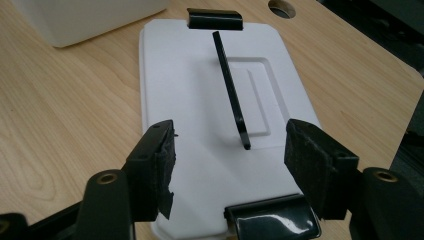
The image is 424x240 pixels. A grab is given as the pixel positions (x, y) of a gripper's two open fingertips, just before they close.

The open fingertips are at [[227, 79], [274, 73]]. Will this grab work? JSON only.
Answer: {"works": false, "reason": "finger_hits_object"}

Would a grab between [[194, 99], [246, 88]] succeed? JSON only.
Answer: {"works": true}

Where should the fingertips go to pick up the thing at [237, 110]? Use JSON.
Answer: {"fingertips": [[199, 107], [242, 83]]}

